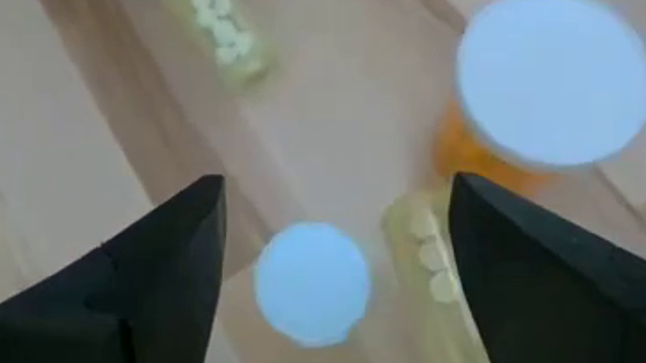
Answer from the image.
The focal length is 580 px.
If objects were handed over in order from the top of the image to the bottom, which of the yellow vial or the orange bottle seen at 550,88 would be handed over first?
The orange bottle

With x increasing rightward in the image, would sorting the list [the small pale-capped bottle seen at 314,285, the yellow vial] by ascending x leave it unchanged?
Yes

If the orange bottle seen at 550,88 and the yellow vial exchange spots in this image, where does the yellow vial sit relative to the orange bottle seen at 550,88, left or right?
Right

